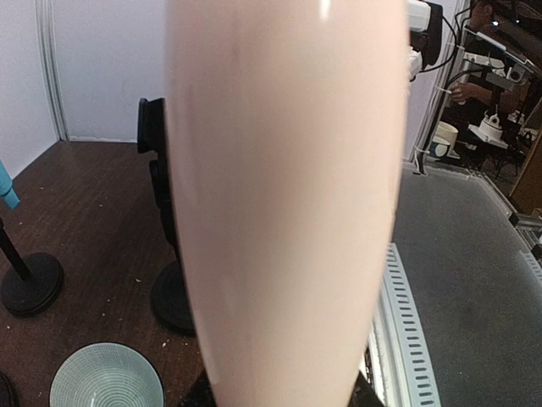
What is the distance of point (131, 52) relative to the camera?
21.96 inches

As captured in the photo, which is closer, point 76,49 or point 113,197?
point 113,197

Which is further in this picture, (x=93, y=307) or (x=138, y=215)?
(x=138, y=215)

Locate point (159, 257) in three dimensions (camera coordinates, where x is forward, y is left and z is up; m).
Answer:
(0.376, 0.168, -0.064)

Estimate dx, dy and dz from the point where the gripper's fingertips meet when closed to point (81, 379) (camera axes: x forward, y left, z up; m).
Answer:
(0.100, 0.186, -0.104)

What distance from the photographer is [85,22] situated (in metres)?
0.49

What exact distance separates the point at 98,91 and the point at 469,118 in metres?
1.45

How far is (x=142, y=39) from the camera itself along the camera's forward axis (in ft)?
1.77

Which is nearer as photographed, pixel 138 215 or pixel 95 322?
pixel 95 322

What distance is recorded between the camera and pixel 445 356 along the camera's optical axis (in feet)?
0.95

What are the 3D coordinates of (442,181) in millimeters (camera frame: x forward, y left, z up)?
(646, -420, 79)

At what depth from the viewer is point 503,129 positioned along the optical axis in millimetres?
952

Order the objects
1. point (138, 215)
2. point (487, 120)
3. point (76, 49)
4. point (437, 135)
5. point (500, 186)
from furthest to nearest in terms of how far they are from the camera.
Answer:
1. point (500, 186)
2. point (487, 120)
3. point (437, 135)
4. point (76, 49)
5. point (138, 215)

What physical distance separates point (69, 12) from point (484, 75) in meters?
1.06

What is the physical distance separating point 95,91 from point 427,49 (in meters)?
0.78

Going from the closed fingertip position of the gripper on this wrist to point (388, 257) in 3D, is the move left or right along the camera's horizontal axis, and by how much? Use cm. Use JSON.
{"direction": "right", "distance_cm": 17.1}

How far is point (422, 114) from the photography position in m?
0.63

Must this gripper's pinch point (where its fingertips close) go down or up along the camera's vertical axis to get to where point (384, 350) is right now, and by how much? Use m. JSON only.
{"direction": "down", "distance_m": 0.112}

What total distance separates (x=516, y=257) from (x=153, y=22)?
0.95m

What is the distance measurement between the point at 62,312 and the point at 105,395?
0.14 m

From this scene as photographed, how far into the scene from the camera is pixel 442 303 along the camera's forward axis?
1.163 feet

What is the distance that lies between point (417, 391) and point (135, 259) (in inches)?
15.71

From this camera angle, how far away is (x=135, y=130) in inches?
26.94

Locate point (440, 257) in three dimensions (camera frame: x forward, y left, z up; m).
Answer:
(0.430, -0.277, -0.077)

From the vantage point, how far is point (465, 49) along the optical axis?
48.5 cm

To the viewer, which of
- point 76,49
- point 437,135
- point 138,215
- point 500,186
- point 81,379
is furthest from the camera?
point 500,186

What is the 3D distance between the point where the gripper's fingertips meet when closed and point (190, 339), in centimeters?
23.7
